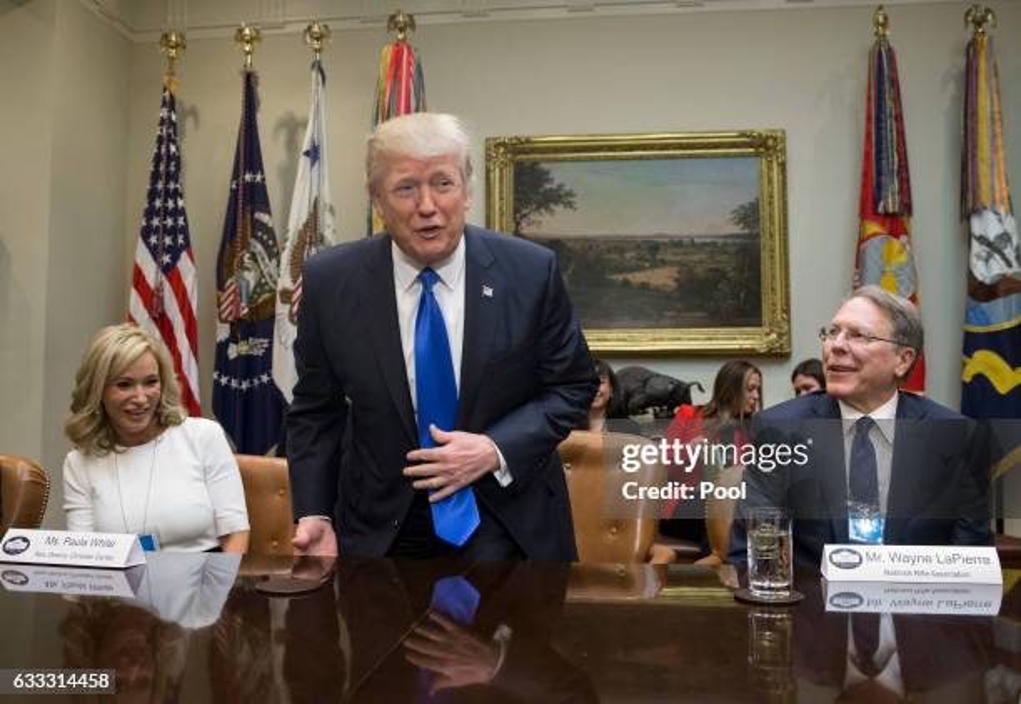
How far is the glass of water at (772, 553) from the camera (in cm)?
150.6
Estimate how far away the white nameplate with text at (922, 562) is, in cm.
155.1
